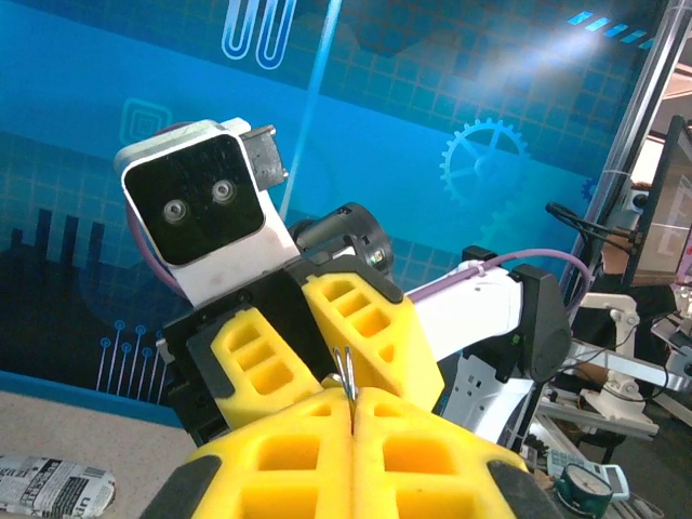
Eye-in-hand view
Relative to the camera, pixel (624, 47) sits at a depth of 67.6cm.
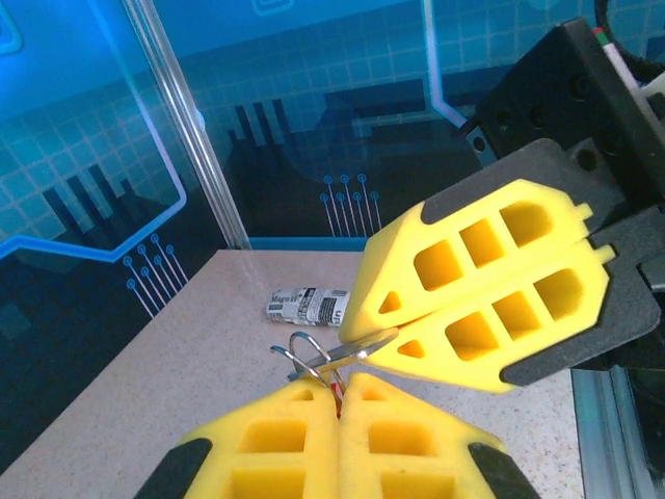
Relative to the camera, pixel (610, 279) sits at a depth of 9.2cm.
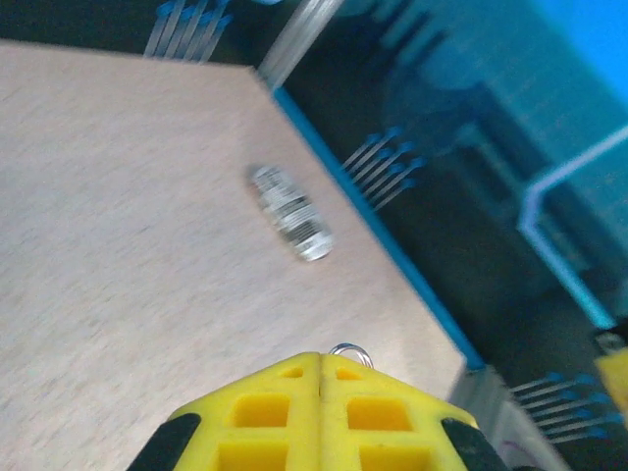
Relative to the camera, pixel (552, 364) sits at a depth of 65.6cm.
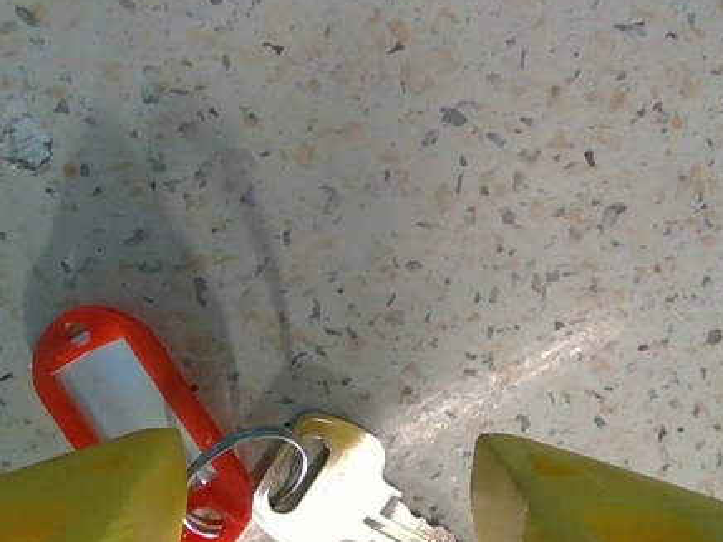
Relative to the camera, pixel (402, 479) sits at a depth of 12.5cm.
